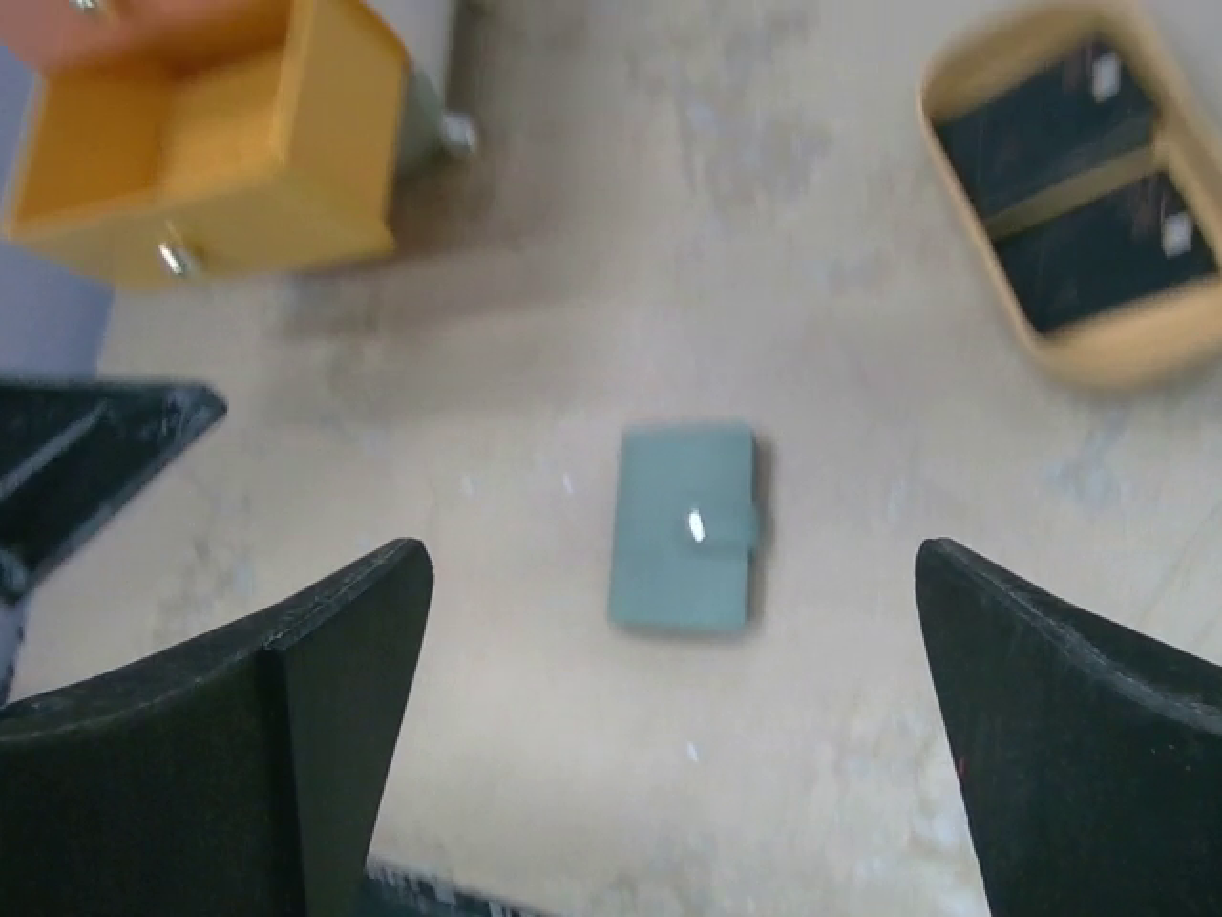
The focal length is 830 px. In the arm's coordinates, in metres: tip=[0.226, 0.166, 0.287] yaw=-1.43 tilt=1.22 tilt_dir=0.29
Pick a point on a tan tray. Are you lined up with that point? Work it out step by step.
Tan tray: at (1156, 335)
Where the gripper would land, going straight down: (900, 659)
Gap right in the picture ≈ 0.127 m
Gap up in the picture ≈ 0.138 m
Picture right, in the arm's axes = (cos(yaw), sin(yaw)) = (cos(-1.43), sin(-1.43)) = (0.140, -0.990)
Picture up, in the arm's axes = (-sin(yaw), cos(yaw)) = (0.990, 0.140)
Move = gap right × picture right + gap up × picture up = 0.127 × (0.140, -0.990) + 0.138 × (0.990, 0.140) = (0.154, -0.106) m
New position = tip + move = (0.226, 0.166) + (0.154, -0.106) = (0.380, 0.060) m
Length of the move = √(0.154² + (-0.106)²) = 0.187 m
Lined up (within 0.02 m)? 0.187 ≥ 0.02, so no
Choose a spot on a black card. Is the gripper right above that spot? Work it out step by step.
Black card: at (1072, 119)
Where the gripper would land, going straight down: (900, 659)
Gap right in the picture ≈ 0.104 m
Gap up in the picture ≈ 0.244 m
Picture right, in the arm's axes = (cos(yaw), sin(yaw)) = (cos(-1.43), sin(-1.43)) = (0.140, -0.990)
Picture up, in the arm's axes = (-sin(yaw), cos(yaw)) = (0.990, 0.140)
Move = gap right × picture right + gap up × picture up = 0.104 × (0.140, -0.990) + 0.244 × (0.990, 0.140) = (0.256, -0.069) m
New position = tip + move = (0.226, 0.166) + (0.256, -0.069) = (0.482, 0.097) m
Length of the move = √(0.256² + (-0.069)²) = 0.265 m
Lined up (within 0.02 m)? 0.265 ≥ 0.02, so no
